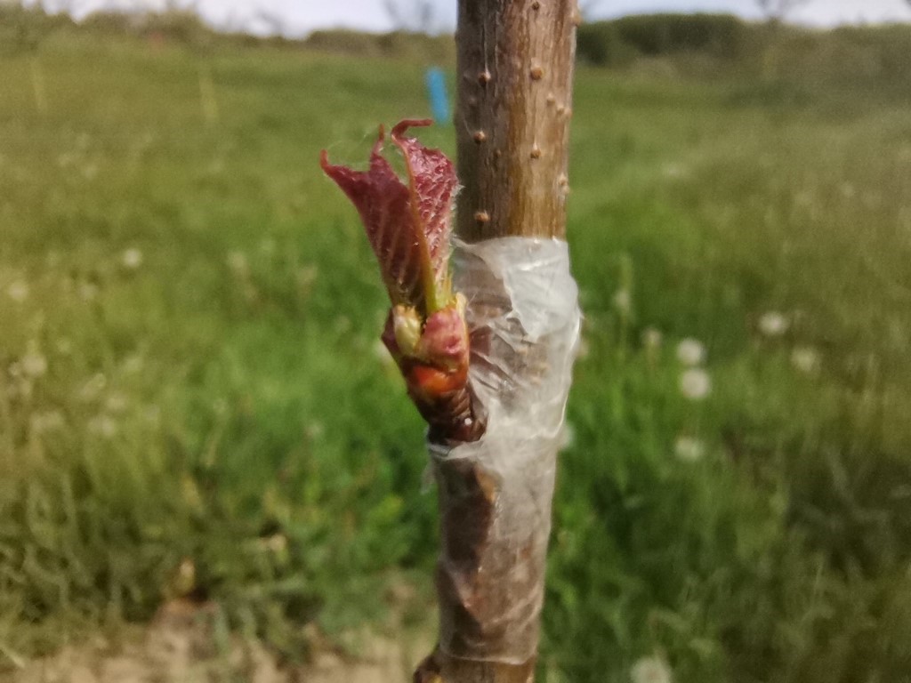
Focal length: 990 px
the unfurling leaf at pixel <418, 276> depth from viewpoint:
13.7 cm.
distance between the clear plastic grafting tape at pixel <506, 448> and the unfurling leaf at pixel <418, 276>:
4.0 cm.
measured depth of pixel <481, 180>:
16.1 cm.
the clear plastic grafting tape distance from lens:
16.3 cm.
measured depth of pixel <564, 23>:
15.8 cm.
